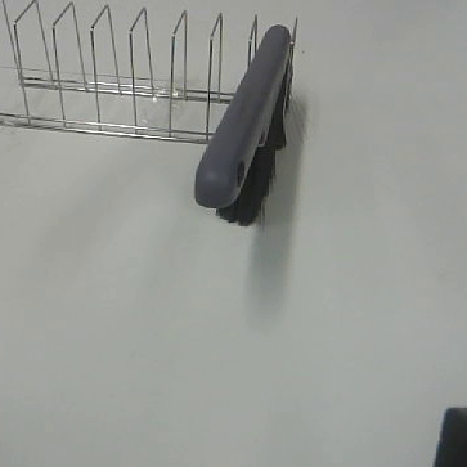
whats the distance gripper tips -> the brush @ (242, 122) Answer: ~13.7 in
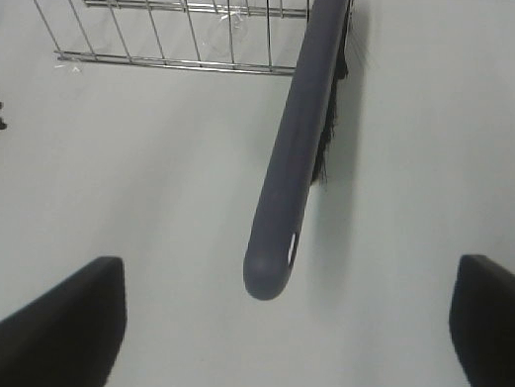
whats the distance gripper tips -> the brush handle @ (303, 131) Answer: ~8.4 in
